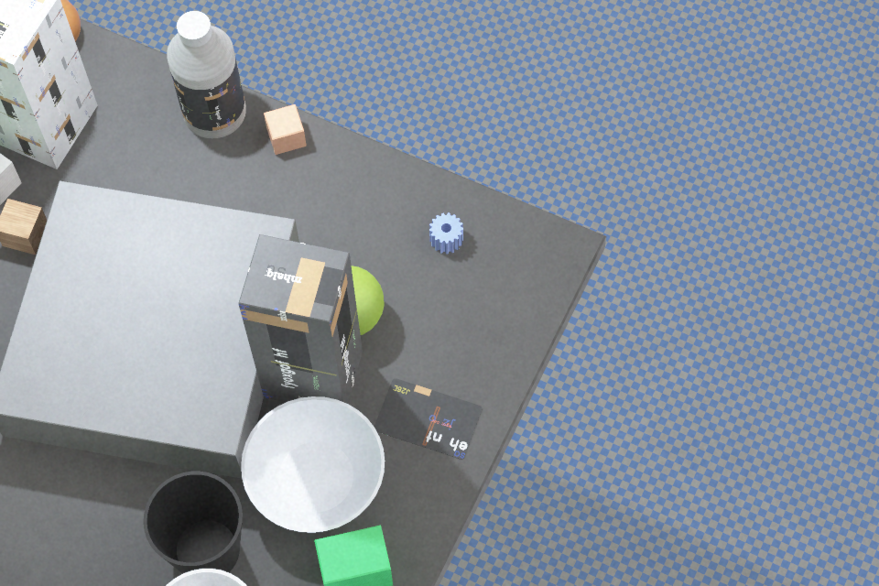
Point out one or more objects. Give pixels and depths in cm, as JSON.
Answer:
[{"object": "bottle", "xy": [206, 77], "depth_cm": 171.0}, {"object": "card", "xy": [428, 418], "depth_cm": 168.1}]

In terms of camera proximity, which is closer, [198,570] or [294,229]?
[198,570]

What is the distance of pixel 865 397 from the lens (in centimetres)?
251.4

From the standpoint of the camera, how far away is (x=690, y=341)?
255.2 centimetres

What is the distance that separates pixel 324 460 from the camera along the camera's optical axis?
166.2 centimetres

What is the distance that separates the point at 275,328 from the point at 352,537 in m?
0.194

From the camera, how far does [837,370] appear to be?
2531 millimetres

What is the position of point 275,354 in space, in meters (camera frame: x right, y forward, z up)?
(-0.140, 1.590, -0.053)

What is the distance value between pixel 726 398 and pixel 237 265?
3.355 ft

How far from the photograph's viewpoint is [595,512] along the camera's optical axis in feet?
8.044

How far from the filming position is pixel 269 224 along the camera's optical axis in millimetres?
1700

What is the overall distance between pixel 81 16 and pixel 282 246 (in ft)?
4.520

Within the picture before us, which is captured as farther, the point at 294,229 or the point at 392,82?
the point at 392,82

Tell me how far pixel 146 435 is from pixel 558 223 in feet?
1.433

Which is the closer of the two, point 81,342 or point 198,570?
point 198,570

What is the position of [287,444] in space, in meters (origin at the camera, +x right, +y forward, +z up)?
(-0.136, 1.664, -0.135)

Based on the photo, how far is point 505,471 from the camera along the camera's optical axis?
2.478 m

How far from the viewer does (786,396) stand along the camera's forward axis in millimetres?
2517
